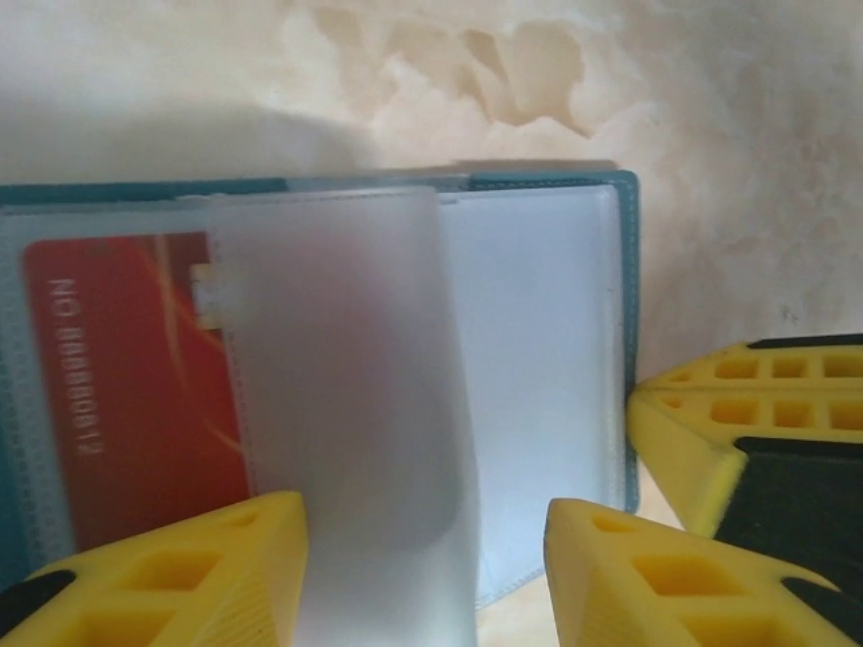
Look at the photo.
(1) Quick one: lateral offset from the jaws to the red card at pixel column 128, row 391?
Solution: 0.047 meters to the left
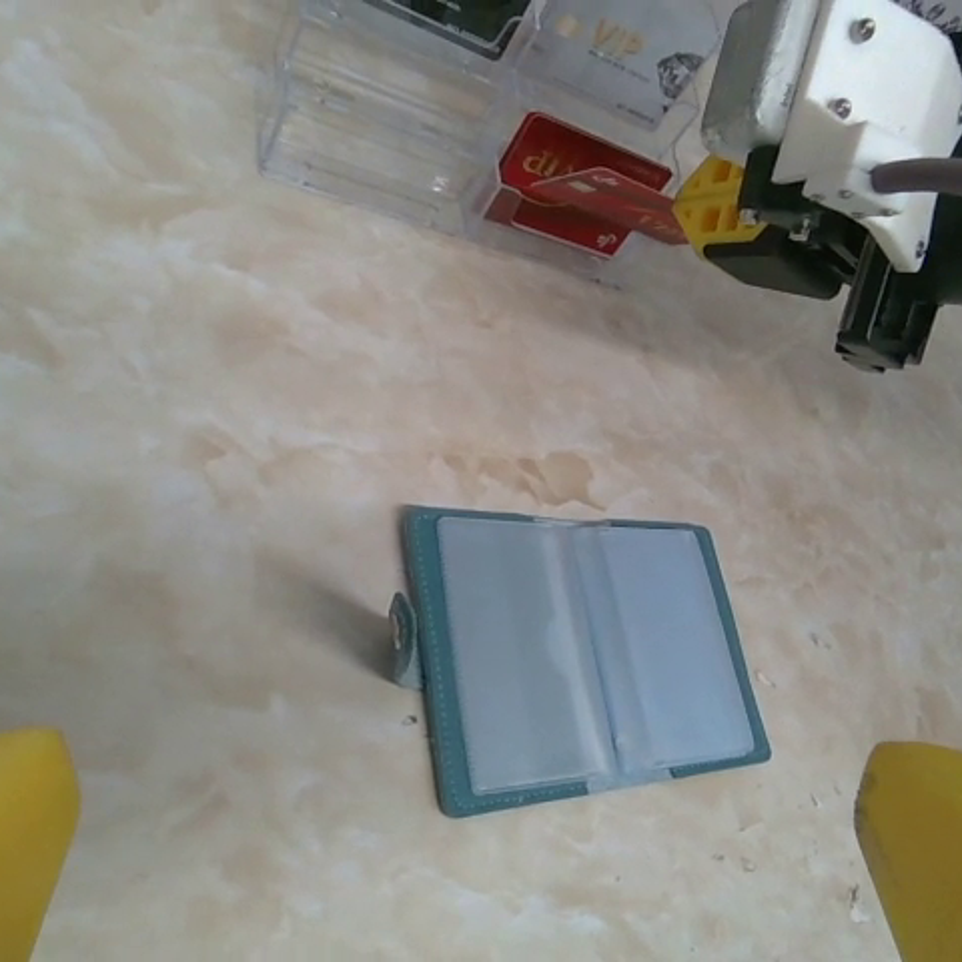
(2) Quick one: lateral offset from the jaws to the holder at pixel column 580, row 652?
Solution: 0.041 meters to the right
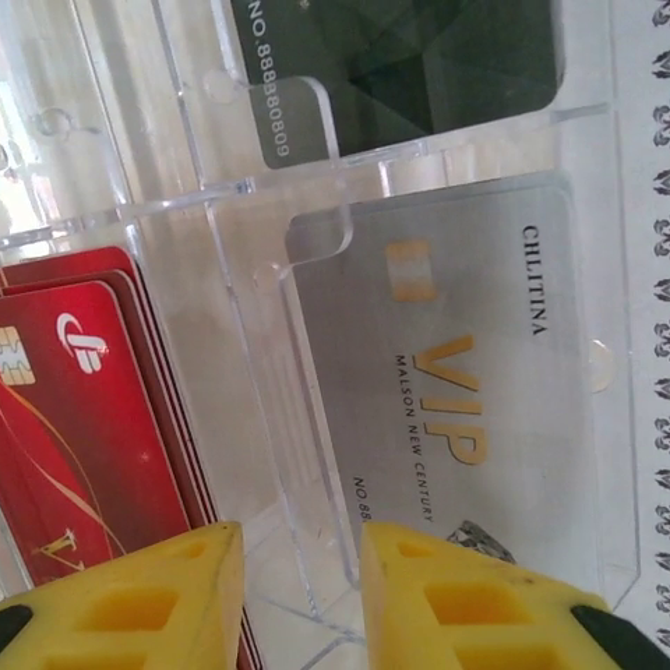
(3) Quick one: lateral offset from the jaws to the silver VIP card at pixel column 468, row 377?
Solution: 0.029 meters to the right
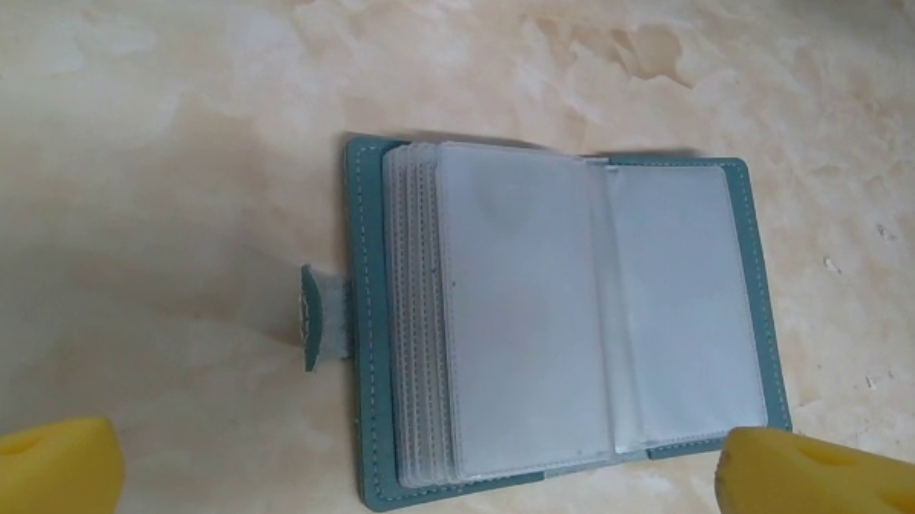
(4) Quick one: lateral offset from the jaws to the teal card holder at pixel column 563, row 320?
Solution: 0.045 meters to the right
